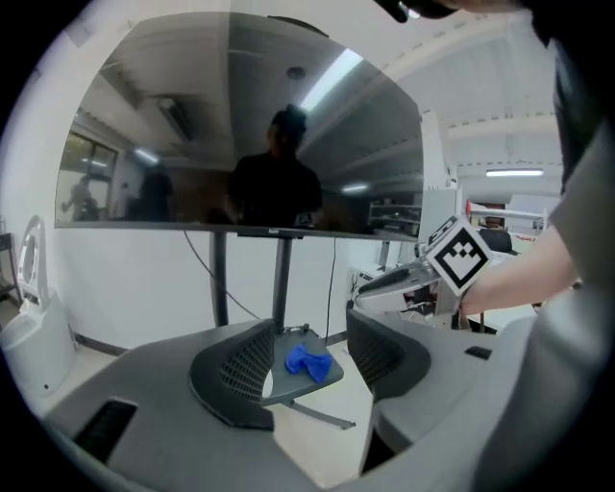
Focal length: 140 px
(1) Tell me: the spot at pixel (299, 243) or the spot at pixel (364, 262), which is nearer the camera?
Solution: The spot at pixel (299, 243).
(2) is the spot at pixel (438, 200) behind the spot at pixel (289, 251) depth-wise
Solution: Yes.
(3) What is the distance between the camera and the spot at pixel (367, 294)? (Unit: metres)
Solution: 0.198 m.
(4) Checking: how far is the spot at pixel (325, 331) from my camera right now? (Unit: metres)
Solution: 1.105 m.
(5) Please report the distance between the lens and the spot at pixel (430, 156). (Unit: metres)
Solution: 1.426 m.
